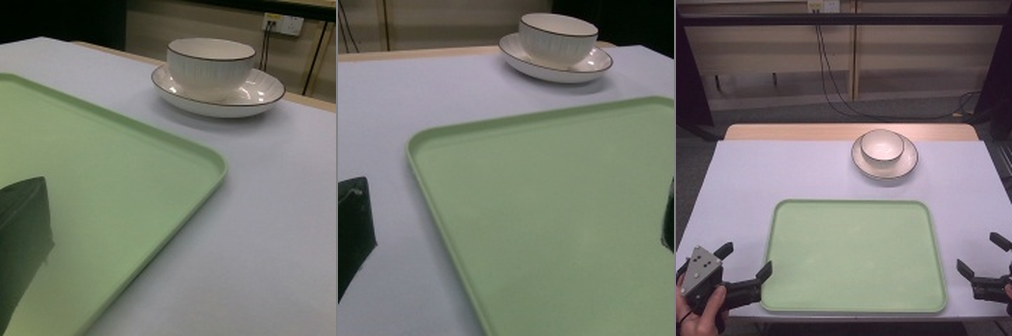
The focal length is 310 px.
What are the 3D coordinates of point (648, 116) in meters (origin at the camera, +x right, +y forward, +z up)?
(0.184, 0.408, 0.068)

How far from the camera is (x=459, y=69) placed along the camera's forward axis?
1.475ft

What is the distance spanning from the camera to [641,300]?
0.199 metres

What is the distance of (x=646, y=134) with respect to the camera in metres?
0.370

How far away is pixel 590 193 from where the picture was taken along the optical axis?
0.270 meters

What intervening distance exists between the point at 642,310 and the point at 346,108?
32.9cm

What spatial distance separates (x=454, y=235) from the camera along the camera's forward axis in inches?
8.31

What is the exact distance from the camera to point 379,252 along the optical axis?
19.5 cm

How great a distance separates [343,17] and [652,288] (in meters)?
1.519

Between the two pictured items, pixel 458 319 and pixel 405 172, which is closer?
pixel 458 319

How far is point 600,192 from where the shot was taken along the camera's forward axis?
0.274 metres

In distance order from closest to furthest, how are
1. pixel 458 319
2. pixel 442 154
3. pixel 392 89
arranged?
pixel 458 319, pixel 442 154, pixel 392 89

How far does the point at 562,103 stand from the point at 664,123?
131 millimetres

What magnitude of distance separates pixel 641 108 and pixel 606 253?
0.268 meters

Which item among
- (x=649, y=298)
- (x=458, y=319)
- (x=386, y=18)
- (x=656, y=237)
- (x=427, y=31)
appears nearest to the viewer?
(x=458, y=319)

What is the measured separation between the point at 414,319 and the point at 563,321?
3.35 inches

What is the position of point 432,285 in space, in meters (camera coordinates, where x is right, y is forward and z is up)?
(-0.045, 0.183, -0.072)

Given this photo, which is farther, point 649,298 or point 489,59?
point 489,59

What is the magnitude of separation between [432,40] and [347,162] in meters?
1.476

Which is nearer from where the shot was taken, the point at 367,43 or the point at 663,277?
the point at 663,277

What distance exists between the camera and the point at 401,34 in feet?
4.786

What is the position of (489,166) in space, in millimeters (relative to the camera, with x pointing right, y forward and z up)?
(-16, 275, 1)

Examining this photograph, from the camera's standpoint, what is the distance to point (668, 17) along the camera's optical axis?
0.992 meters
